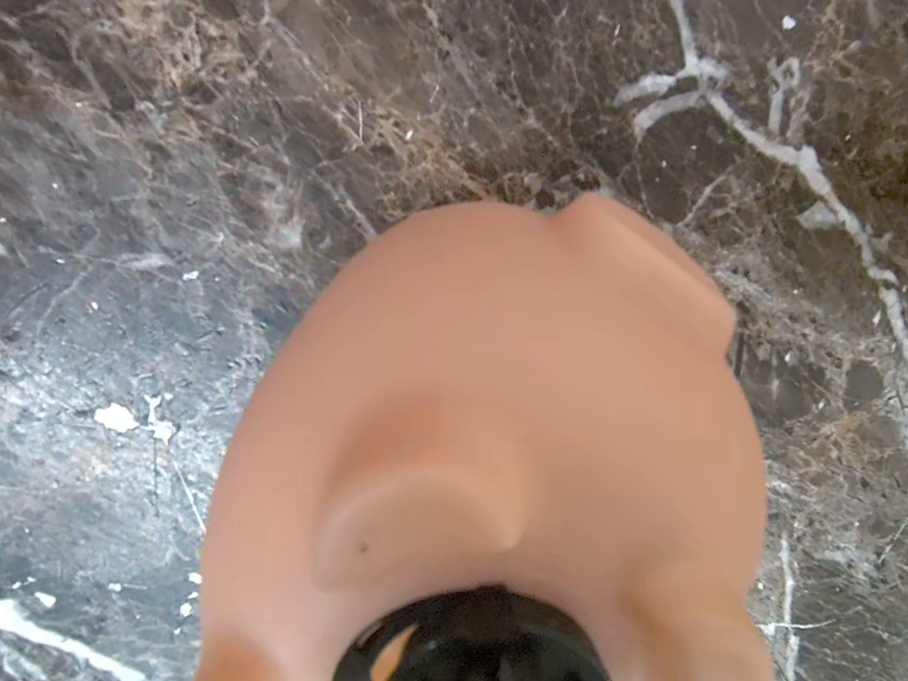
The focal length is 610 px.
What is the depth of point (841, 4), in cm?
18.2
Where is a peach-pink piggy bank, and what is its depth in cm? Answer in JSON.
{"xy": [496, 422], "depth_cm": 8.5}
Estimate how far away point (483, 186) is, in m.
0.176
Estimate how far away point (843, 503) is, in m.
0.221
